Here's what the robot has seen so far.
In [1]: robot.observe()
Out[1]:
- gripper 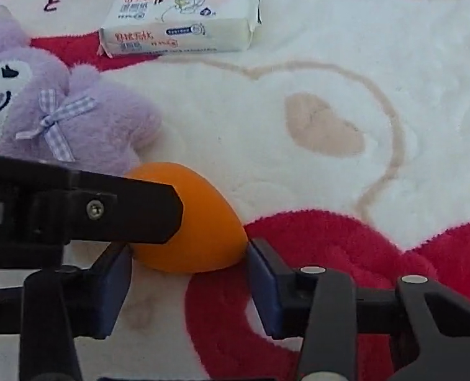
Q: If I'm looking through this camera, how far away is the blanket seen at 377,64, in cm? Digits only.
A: 21.1
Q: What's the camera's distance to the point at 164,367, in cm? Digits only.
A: 14.9
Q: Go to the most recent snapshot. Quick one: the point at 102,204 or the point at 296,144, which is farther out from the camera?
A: point at 296,144
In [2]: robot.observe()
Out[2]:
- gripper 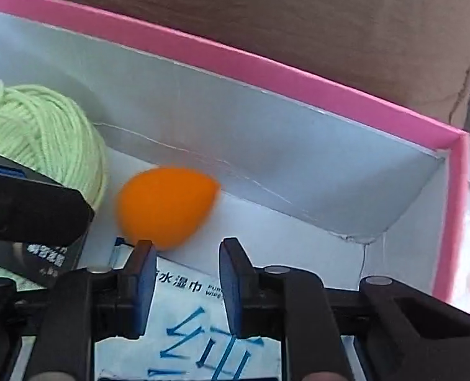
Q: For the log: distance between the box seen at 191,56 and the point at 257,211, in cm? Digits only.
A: 10.5
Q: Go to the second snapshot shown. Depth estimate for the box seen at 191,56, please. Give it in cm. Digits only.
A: 16.7
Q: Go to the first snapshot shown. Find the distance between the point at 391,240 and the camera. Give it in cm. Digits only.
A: 16.6
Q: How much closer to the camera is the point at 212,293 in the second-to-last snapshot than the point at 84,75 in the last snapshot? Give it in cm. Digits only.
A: 4.0
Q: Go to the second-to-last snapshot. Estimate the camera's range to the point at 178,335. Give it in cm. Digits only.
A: 15.5
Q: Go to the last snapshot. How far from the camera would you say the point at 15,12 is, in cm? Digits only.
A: 18.0
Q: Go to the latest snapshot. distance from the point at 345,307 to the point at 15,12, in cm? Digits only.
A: 18.1
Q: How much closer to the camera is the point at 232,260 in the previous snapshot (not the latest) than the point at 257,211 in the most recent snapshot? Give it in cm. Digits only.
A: 9.4
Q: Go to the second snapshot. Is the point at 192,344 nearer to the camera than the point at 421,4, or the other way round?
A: point at 421,4
